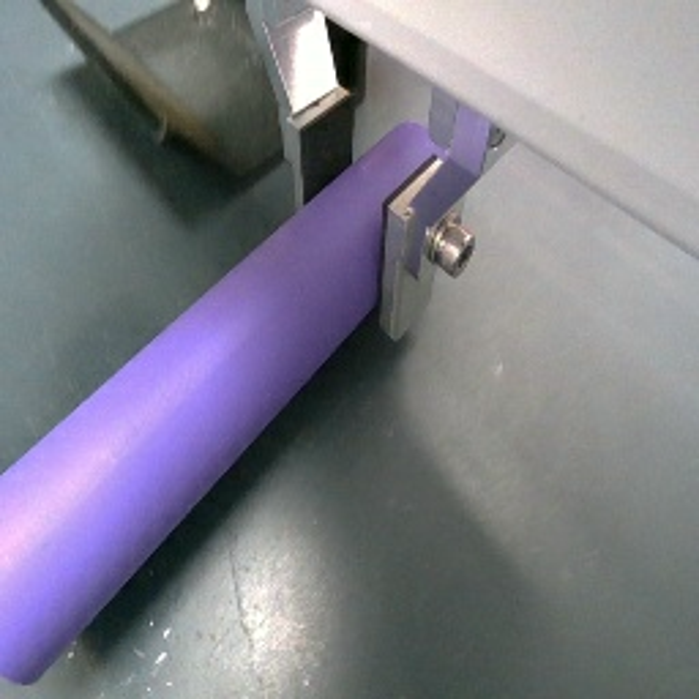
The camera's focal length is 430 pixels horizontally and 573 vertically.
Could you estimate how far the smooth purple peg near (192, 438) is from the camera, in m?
0.116m

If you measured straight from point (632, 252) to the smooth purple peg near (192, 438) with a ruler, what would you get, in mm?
179mm

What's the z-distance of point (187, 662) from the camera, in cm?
11.1cm

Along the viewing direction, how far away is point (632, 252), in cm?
17.6cm

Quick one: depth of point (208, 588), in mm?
119mm

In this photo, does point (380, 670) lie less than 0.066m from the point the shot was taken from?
No

